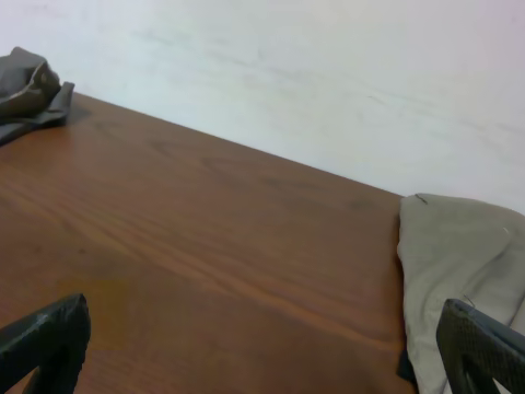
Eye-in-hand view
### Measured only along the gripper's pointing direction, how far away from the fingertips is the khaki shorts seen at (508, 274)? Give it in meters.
0.226 m

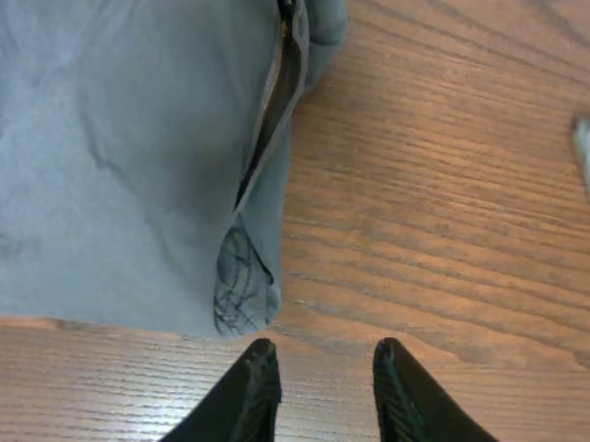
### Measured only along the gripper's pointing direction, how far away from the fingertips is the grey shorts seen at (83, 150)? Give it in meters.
0.082 m

